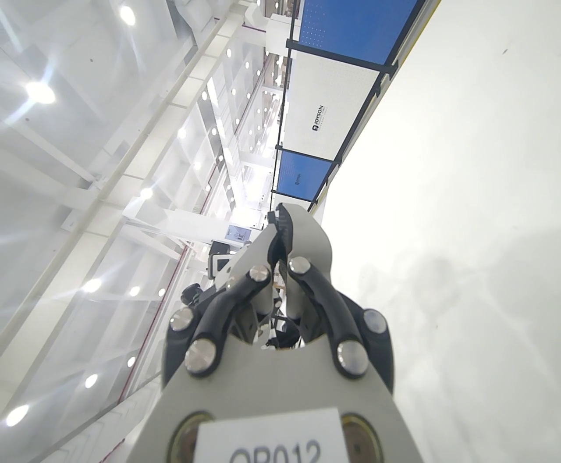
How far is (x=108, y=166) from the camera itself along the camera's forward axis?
17.501ft

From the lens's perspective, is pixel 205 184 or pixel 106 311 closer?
pixel 106 311

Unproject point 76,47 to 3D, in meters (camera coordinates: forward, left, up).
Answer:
(4.267, 4.617, 3.912)

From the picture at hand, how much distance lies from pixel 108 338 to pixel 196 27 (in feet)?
34.003

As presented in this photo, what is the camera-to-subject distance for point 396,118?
33.0cm

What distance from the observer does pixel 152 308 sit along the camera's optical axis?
6.840 m

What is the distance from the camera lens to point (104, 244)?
4.709 m

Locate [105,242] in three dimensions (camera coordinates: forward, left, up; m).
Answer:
(4.728, 4.324, -0.471)

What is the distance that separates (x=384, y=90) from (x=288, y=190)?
88.53 inches

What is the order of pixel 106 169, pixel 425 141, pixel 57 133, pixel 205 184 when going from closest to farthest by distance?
pixel 425 141, pixel 57 133, pixel 106 169, pixel 205 184

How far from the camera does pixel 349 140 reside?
2723 millimetres

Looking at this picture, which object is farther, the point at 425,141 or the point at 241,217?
the point at 241,217

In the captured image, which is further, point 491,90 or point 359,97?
point 359,97

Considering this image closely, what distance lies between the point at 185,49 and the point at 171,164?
13.507 feet

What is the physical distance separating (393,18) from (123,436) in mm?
10038

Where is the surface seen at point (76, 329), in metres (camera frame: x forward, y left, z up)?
(4.777, 5.111, -2.624)

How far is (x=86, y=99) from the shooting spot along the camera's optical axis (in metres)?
4.642

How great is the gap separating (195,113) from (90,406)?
9471mm

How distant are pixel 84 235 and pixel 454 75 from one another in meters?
6.734

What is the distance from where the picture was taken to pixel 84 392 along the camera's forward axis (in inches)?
205.28

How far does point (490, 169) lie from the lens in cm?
15.6

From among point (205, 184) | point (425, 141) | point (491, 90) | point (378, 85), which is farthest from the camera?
point (205, 184)

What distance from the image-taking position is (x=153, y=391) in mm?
6308
